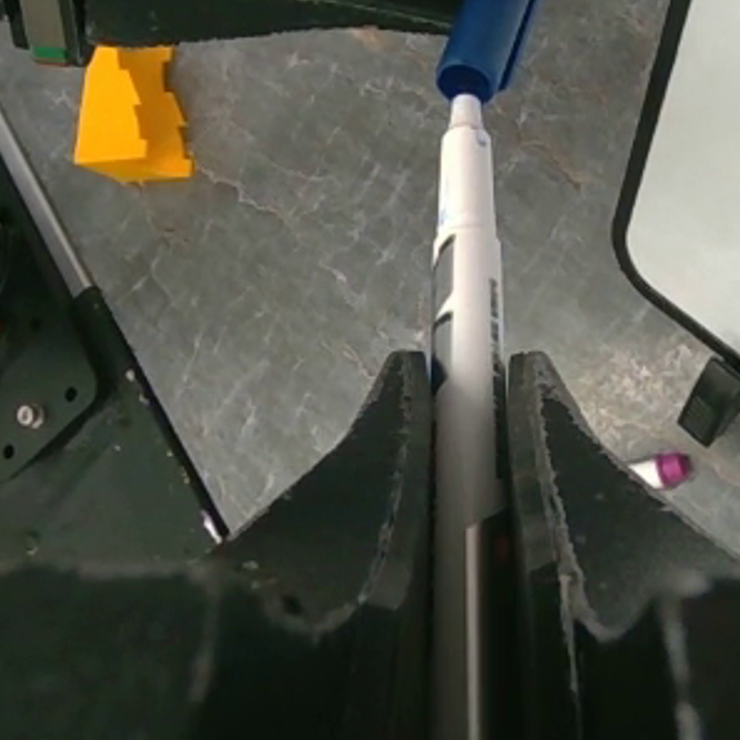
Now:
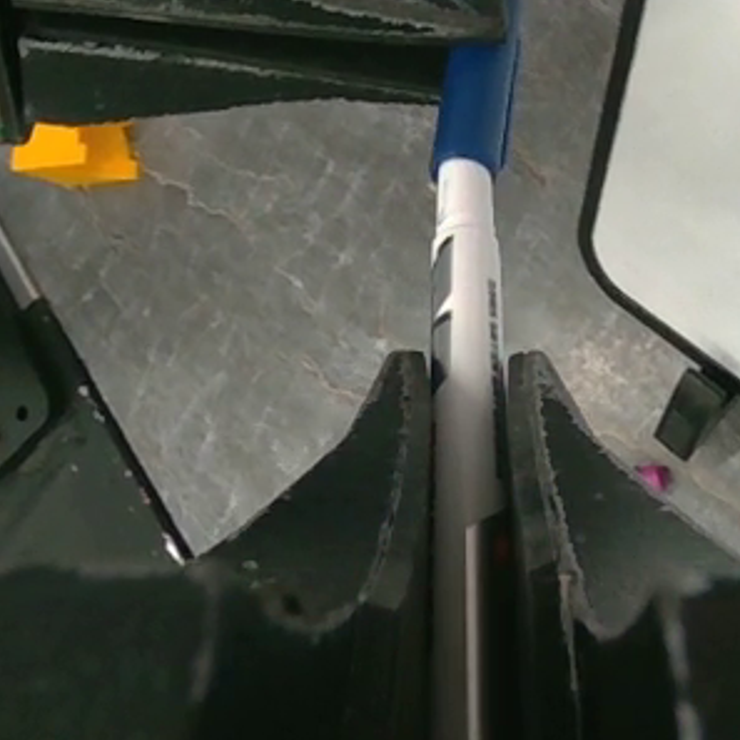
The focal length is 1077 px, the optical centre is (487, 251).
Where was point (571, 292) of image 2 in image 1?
[602, 290]
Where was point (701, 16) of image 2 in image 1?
[738, 24]
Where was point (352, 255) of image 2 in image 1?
[394, 252]
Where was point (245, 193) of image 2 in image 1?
[294, 191]
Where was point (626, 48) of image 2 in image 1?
[667, 55]
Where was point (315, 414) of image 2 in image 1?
[353, 401]
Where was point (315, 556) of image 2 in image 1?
on the gripper
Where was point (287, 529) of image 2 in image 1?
on the gripper
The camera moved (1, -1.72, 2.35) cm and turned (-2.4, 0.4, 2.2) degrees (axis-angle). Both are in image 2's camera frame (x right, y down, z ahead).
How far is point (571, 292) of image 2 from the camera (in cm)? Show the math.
Same point in image 1: (602, 290)
Lens distortion: small
Corrected for the turn = (602, 290) rotated by (2.4, -0.4, -2.2) degrees = (595, 241)
Shift in y = 241 − 292 = -51 px
Pixels from centre = 241 − 251 = -10 px
Depth = (focal length × move down − pixels from centre × move ahead) ÷ shift = (1077 × (-1.72) − (-10) × 2.35) ÷ (-51) = (-1852.44 − (-23.5)) ÷ (-51) = -1828.94 ÷ (-51) = 35.9 cm
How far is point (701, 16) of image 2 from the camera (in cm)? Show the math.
Same point in image 1: (738, 24)
Lens distortion: small
Corrected for the turn = (738, 24) rotated by (2.4, -0.4, -2.2) degrees = (723, -33)
Shift in y = -33 − 16 = -49 px
Pixels from centre = -33 − 251 = -284 px
Depth = (focal length × move down − pixels from centre × move ahead) ÷ shift = (1077 × (-1.72) − (-284) × 2.35) ÷ (-49) = (-1852.44 − (-667.4)) ÷ (-49) = -1185.04 ÷ (-49) = 24.2 cm
